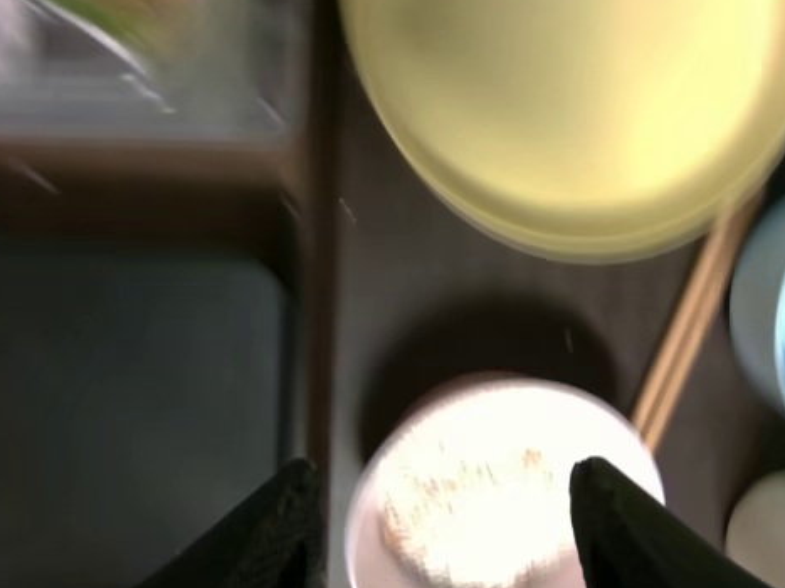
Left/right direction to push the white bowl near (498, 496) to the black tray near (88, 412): left.
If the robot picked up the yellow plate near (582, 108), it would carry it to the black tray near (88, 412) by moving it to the left in the frame.
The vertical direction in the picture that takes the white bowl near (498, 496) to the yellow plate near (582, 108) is up.
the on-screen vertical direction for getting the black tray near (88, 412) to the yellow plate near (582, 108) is up
